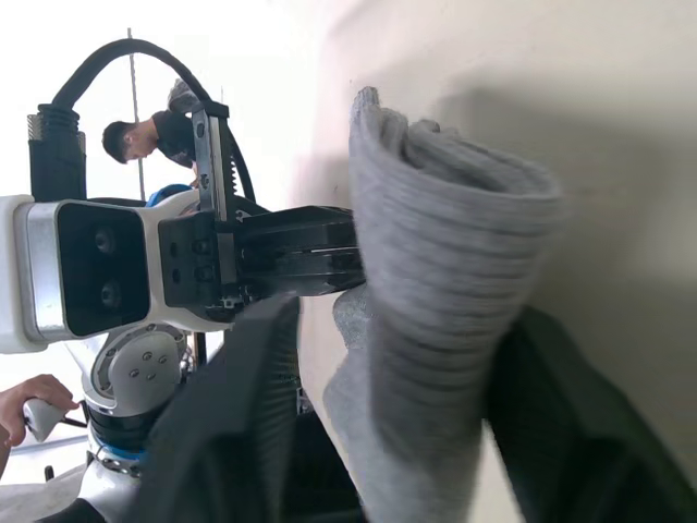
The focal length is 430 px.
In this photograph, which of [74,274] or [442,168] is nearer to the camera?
[442,168]

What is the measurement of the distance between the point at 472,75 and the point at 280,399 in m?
0.097

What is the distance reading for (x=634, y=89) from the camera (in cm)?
7.9

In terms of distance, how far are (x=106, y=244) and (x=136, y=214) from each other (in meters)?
0.019

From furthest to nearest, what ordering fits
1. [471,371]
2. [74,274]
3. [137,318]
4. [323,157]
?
[323,157] → [137,318] → [74,274] → [471,371]

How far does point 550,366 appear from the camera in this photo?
0.202 feet

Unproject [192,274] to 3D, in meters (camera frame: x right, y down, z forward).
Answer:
(-0.059, 0.005, 0.163)

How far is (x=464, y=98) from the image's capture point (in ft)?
0.387

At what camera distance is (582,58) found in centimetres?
8.7

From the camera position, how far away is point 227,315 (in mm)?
170

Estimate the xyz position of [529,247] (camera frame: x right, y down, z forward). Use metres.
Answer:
(0.027, -0.002, 0.062)

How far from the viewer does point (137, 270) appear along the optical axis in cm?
15.7

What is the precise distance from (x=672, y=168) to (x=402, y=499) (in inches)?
3.00

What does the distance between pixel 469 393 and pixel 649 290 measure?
0.039 m

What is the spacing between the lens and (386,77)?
0.530 feet

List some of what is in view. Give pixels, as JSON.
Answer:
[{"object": "person", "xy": [154, 135]}]

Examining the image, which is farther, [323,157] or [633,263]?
[323,157]

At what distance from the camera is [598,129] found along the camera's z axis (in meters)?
0.084
